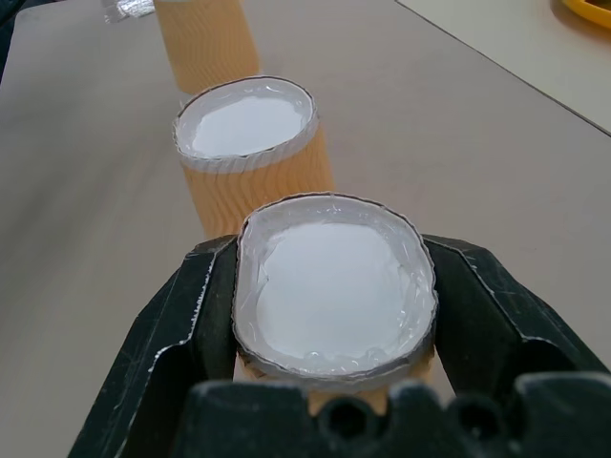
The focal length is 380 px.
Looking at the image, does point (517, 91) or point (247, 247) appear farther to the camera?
point (517, 91)

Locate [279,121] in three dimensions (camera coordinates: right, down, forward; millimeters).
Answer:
(-8, -41, 144)

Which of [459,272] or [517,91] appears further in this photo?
[517,91]

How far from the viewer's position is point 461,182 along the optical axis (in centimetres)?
21.3

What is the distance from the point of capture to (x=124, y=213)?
22.7 centimetres

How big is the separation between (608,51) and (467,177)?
19.5 cm

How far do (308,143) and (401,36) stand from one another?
10.53 inches

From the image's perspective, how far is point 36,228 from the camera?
0.23 metres

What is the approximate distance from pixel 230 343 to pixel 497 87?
0.28 metres

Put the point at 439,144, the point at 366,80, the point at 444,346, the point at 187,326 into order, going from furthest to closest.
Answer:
the point at 366,80 > the point at 439,144 > the point at 444,346 > the point at 187,326

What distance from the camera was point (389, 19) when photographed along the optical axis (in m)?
0.37

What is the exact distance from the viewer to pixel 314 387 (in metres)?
0.07

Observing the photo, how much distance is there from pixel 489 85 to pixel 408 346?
0.27m

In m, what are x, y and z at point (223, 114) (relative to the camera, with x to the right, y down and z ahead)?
(-0.030, -0.045, 0.148)

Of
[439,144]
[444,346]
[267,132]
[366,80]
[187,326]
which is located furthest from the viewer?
[366,80]

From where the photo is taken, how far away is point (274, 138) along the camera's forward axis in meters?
0.14

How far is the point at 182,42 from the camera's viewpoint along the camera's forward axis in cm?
25.3

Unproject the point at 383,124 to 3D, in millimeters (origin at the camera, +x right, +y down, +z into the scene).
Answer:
(57, -71, 258)

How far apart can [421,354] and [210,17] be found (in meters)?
0.25

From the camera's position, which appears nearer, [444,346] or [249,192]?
[444,346]

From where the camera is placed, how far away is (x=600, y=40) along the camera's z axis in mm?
300

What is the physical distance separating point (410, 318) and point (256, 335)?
0.109ft

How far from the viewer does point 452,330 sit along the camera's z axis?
7.8cm
